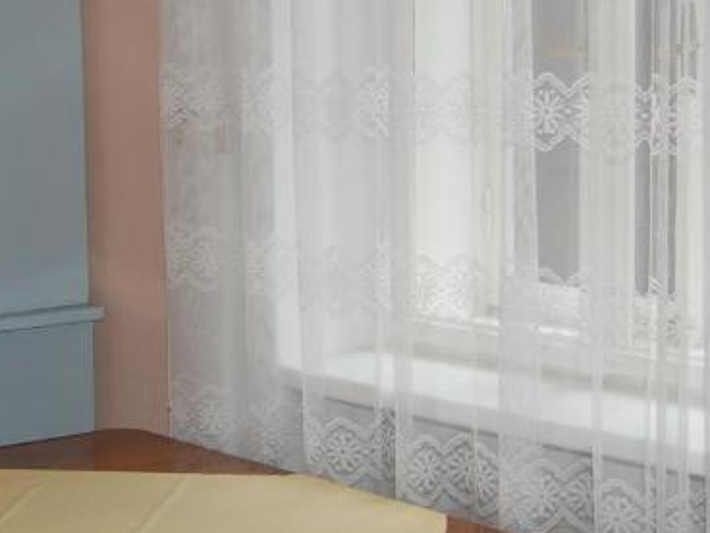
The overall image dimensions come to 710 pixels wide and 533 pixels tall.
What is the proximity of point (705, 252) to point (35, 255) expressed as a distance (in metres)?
1.70

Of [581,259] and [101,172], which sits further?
[101,172]

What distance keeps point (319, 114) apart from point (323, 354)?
16.6 inches

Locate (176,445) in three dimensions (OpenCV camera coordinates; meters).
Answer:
(-0.32, 0.32, 3.42)

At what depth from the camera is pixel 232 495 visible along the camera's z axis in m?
3.03

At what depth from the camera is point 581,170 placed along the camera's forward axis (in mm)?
2883

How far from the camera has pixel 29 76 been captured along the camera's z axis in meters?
3.89

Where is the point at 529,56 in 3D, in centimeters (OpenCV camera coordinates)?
(26, -31, 292)

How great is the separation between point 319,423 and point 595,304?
2.36ft

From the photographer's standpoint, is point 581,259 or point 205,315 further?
point 205,315

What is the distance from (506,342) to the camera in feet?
9.85

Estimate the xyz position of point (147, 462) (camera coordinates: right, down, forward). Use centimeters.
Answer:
(-35, 33, 327)

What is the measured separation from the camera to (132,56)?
3913 millimetres

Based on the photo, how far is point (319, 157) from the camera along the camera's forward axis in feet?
10.9

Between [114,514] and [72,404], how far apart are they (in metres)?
1.14

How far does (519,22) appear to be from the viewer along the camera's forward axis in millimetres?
2922

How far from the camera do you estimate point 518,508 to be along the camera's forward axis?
3031mm

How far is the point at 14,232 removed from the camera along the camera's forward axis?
12.8ft

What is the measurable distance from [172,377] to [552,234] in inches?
40.0

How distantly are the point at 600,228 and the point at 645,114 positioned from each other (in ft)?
0.57

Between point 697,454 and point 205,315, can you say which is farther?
point 205,315
